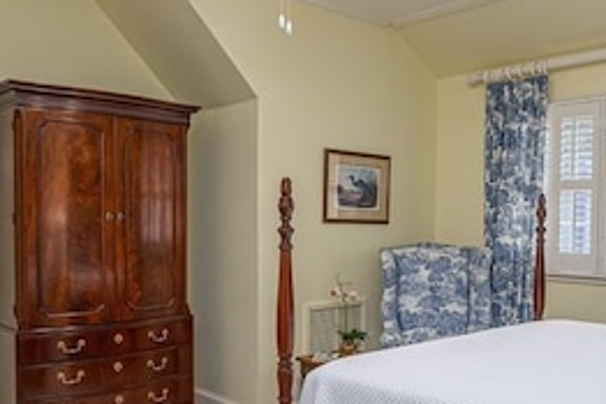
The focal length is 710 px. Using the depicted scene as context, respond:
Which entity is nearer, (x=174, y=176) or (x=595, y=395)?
(x=595, y=395)

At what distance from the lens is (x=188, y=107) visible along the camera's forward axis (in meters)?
4.34

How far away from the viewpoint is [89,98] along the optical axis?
3961 mm

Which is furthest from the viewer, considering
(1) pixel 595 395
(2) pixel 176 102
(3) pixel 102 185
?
(2) pixel 176 102

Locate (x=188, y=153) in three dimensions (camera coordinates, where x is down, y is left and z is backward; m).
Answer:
(-0.31, 0.74, -4.83)

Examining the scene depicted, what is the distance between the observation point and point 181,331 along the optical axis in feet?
14.2

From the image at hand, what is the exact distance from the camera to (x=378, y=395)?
1.97 m

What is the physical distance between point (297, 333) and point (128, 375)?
3.53 feet

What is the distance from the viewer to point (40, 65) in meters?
4.37

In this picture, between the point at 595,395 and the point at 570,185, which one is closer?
the point at 595,395

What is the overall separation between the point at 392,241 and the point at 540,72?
1.56m

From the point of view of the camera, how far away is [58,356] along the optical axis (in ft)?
12.6

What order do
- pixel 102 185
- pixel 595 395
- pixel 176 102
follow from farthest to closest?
pixel 176 102 > pixel 102 185 > pixel 595 395

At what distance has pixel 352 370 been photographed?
2.13 m

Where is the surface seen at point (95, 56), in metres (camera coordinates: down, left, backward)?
(-0.89, 1.26, -4.59)

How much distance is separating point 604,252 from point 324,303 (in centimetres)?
185

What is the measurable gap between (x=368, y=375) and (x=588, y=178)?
308 centimetres

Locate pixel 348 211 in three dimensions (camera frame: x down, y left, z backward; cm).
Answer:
(7, -32, -485)

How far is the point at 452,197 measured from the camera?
537 cm

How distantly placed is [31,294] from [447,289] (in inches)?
101

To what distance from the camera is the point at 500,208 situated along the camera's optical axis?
4887mm

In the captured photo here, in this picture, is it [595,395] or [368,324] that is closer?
[595,395]

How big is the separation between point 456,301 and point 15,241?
2754mm
